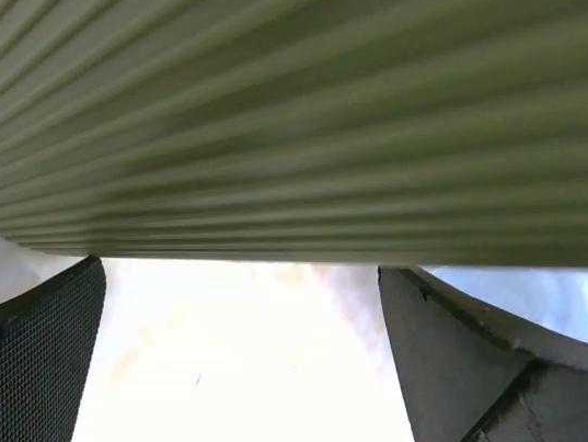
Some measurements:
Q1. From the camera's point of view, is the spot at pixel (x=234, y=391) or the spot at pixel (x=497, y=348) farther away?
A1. Between the spot at pixel (x=497, y=348) and the spot at pixel (x=234, y=391), the one lying at greater depth is the spot at pixel (x=234, y=391).

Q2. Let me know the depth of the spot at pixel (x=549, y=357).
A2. Seen from the camera, the spot at pixel (x=549, y=357) lies at a depth of 8 cm.

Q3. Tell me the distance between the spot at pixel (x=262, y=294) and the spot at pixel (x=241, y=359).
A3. The segment joining the spot at pixel (x=262, y=294) and the spot at pixel (x=241, y=359) has a length of 4 cm.

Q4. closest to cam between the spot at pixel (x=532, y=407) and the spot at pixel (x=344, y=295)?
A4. Depth-wise, of the spot at pixel (x=532, y=407) and the spot at pixel (x=344, y=295), the nearer is the spot at pixel (x=532, y=407).

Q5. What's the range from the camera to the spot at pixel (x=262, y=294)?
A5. The estimated depth of the spot at pixel (x=262, y=294) from the camera is 25 cm.

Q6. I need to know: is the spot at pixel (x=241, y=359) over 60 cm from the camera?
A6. No

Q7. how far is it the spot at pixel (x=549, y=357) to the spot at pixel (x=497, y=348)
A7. Going straight from the spot at pixel (x=549, y=357) to the spot at pixel (x=497, y=348) covers 1 cm.

